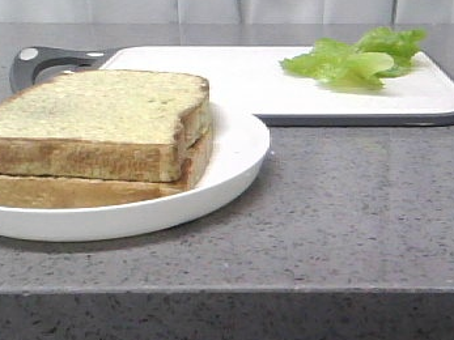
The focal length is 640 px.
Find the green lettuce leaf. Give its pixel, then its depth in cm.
(382, 52), 55.1 cm
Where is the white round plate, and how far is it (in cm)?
(240, 145), 39.8 cm
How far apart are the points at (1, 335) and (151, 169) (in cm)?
9.5
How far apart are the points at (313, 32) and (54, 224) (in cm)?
64.7
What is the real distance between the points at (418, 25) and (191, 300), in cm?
68.2
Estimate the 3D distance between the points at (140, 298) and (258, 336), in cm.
5.1
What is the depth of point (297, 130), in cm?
44.2
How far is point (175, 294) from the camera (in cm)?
25.9
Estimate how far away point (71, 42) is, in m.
0.856
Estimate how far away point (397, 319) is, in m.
0.263
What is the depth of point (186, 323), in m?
0.264
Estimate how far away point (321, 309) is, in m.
0.261
